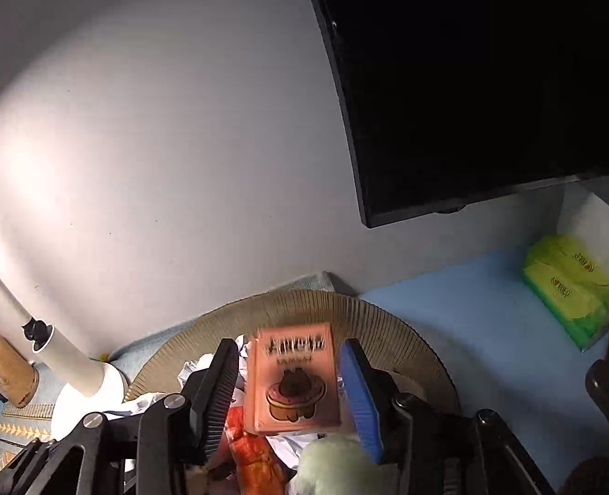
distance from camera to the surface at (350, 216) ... 11.0 in.
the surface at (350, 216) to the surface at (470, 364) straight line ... 7.6 in.
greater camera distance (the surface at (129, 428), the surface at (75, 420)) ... The surface at (75, 420).
